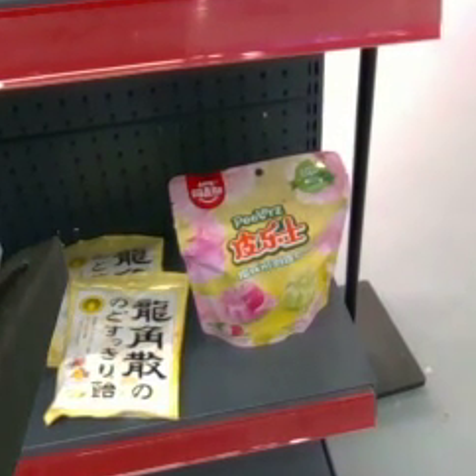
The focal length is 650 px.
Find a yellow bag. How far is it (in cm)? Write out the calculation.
Location: (117, 331)
Edges: (67, 345), (179, 354)
Span in the image = √((179 − 67)² + (354 − 345)²) = 112 px
Physical span ≈ 11.7 cm
Depth = focal length × physical span ÷ span in the image = 650 × 11.7 ÷ 112 = 67.9 cm
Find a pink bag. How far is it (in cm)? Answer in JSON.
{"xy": [262, 242], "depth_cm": 63.1}
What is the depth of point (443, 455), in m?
1.180
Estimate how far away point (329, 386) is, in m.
0.665
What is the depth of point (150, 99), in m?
0.731
